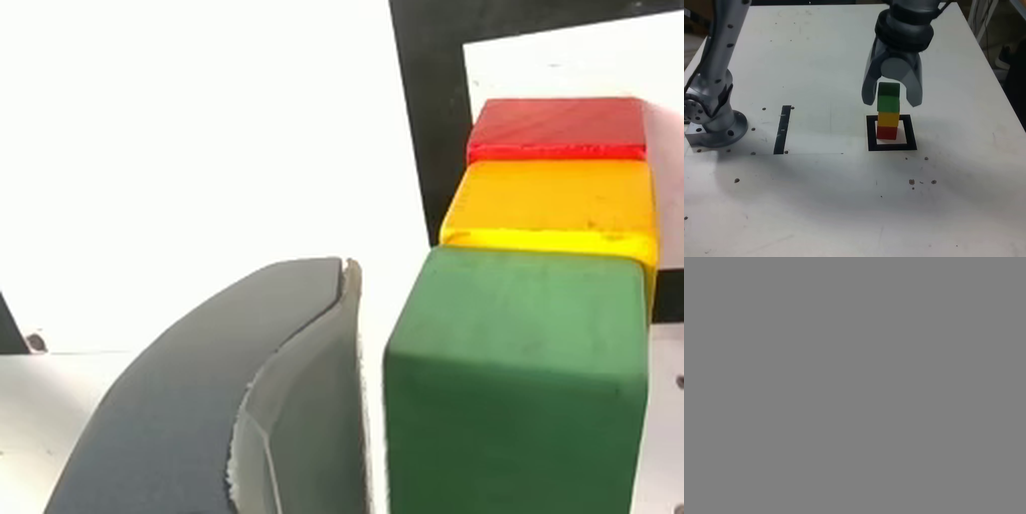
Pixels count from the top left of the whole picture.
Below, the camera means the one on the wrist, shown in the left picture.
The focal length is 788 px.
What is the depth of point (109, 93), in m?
0.244
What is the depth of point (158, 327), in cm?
28.9
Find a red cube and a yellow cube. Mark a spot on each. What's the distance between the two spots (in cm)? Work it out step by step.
Red cube: pixel (558, 130), depth ≈ 18.3 cm
Yellow cube: pixel (549, 210), depth ≈ 15.1 cm
Gap across the image ≈ 2.6 cm
Depth gap = 18.3 − 15.1 = 3.2 cm
Total distance = √(gap across the image² + depth gap²) = √(2.6² + 3.2²) = 4.1 cm
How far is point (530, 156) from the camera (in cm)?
17.5
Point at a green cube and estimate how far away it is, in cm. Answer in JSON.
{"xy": [522, 400], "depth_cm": 11.2}
